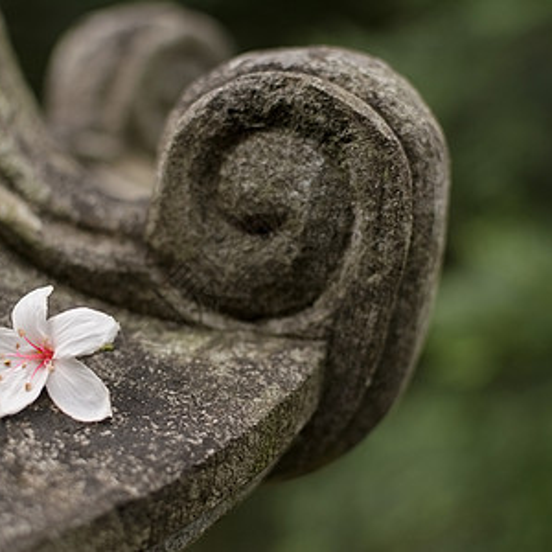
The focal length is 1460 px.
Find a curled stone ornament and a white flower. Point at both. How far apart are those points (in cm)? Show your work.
Curled stone ornament: at (310, 221), depth ≈ 47.1 cm
White flower: at (41, 357), depth ≈ 44.8 cm
Gap across the image ≈ 9.4 cm
Depth gap = 47.1 - 44.8 = 2.3 cm
Total distance = sqrt(gap across the image^2 + depth gap^2) = sqrt(9.4^2 + 2.3^2) = 9.7 cm
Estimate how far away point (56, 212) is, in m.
0.53
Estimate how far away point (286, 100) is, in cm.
46.4
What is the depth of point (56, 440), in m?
0.42
